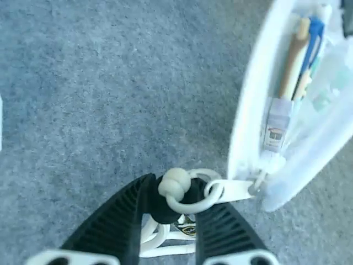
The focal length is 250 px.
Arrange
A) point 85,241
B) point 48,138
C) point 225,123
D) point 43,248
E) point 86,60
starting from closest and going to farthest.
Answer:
point 85,241, point 43,248, point 48,138, point 86,60, point 225,123

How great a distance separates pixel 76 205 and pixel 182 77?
0.538ft

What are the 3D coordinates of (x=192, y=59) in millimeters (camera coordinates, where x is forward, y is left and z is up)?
(288, -10, 85)

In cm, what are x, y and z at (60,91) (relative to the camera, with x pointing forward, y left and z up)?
(20.8, 10.2, 3.4)

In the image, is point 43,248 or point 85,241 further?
point 43,248

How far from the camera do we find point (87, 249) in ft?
0.243

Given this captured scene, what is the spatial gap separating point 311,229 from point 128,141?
7.97 inches

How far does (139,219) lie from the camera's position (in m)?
0.097

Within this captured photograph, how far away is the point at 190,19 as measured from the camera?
32.1 cm

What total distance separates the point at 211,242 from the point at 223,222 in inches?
0.40

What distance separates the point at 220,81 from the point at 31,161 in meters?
0.206

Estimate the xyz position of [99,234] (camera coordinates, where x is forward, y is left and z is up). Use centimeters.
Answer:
(8.0, 2.7, -3.3)

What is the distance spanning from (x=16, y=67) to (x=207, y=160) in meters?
0.180

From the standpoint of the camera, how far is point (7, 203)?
0.160 m

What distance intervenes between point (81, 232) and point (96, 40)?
21.2cm

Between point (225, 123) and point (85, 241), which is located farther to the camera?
point (225, 123)

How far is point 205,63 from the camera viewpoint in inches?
11.61

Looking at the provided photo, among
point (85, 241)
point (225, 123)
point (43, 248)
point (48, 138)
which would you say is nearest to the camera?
point (85, 241)

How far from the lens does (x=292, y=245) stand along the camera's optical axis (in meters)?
0.235

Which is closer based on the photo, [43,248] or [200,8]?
[43,248]

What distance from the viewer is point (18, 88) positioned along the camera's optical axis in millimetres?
195

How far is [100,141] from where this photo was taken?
0.668 ft

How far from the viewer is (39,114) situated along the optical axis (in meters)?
0.193
